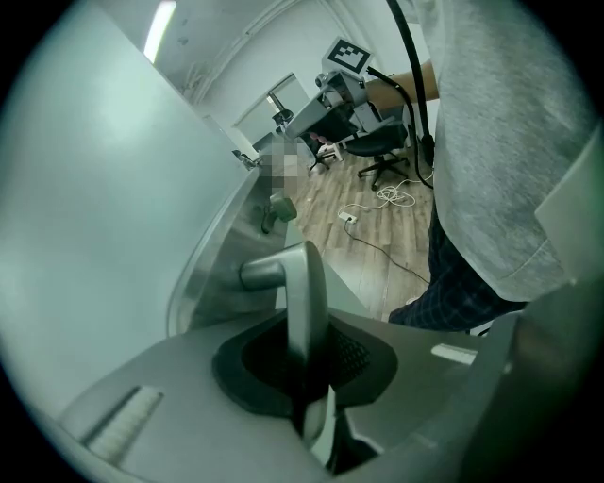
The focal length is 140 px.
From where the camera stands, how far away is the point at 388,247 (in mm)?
977

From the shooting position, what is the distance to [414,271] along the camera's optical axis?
2.571 ft

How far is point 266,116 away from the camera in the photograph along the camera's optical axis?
2510 mm

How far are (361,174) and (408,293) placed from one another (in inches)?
57.04

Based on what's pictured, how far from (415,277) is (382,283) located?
22.3 centimetres

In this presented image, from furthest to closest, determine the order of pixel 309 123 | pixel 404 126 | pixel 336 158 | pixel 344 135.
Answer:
pixel 336 158 → pixel 404 126 → pixel 344 135 → pixel 309 123

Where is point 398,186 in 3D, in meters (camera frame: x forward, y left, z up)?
(1.216, -0.970, 0.518)

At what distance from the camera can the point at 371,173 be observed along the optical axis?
5.115 ft

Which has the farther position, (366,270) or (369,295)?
(366,270)

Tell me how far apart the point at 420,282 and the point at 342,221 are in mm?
872

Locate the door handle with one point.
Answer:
[300, 292]

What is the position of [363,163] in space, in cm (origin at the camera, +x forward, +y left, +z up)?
(175.3, -86.1, 103.5)

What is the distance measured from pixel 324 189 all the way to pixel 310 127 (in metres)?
1.751

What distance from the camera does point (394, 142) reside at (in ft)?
3.220

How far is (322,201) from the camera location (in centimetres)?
175.6

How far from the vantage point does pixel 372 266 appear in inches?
38.23

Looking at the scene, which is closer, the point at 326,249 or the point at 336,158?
the point at 326,249

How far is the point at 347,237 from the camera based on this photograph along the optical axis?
4.057 ft
